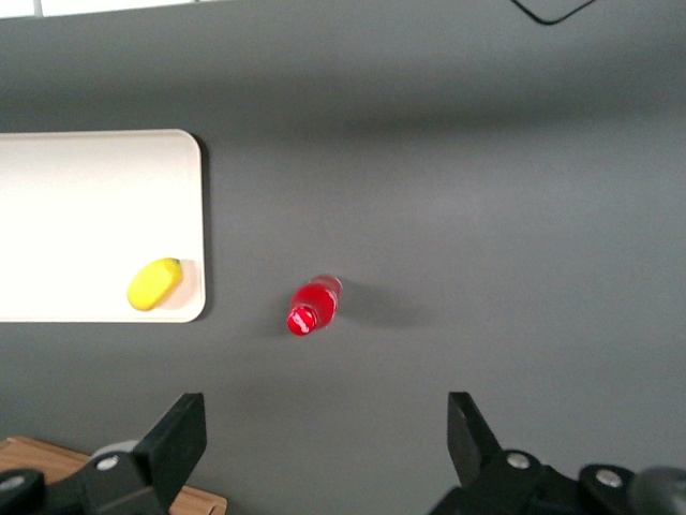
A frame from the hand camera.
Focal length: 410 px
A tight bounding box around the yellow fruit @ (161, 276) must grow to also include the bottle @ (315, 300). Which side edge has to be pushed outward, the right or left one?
right
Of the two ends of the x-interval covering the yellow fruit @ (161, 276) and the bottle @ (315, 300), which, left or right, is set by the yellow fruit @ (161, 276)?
left
